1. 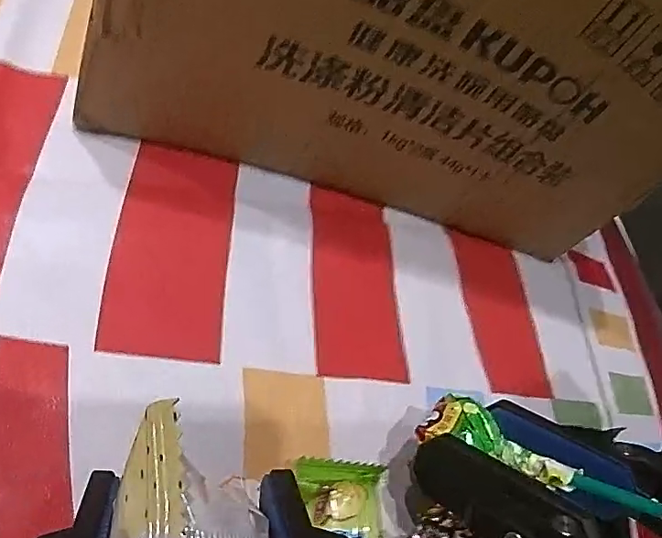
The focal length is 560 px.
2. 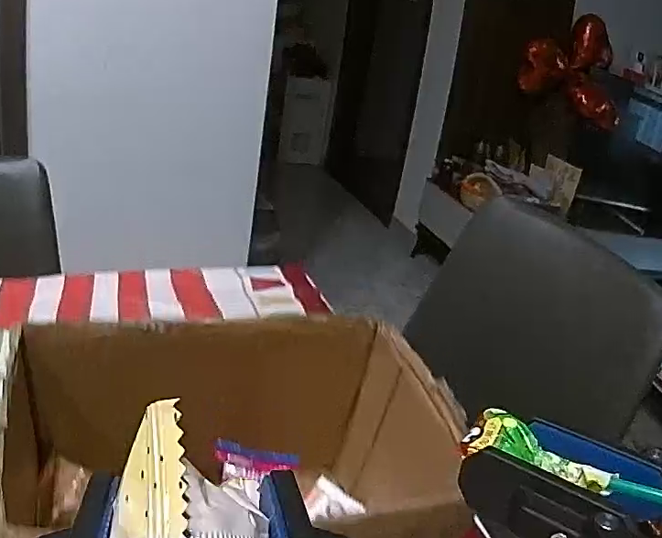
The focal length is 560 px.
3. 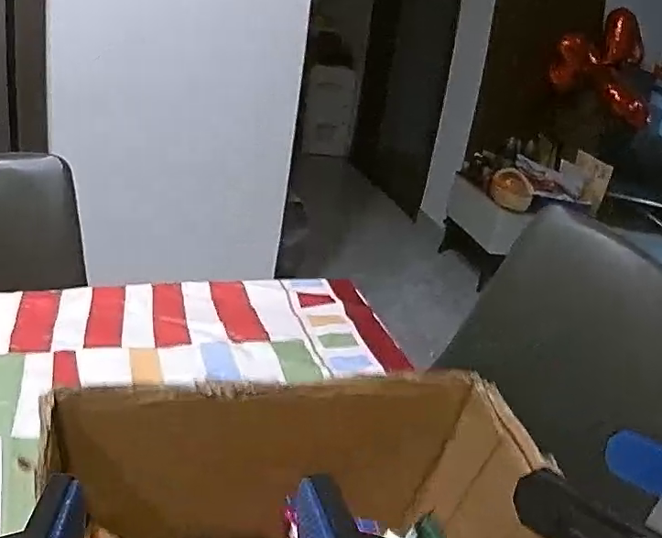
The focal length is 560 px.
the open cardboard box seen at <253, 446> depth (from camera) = 27.7 cm
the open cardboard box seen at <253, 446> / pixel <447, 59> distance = 267.3 cm
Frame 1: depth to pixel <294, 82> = 17.4 cm
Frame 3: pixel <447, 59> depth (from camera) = 261.7 cm
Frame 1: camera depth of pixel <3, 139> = 16.5 cm
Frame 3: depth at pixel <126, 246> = 136.4 cm
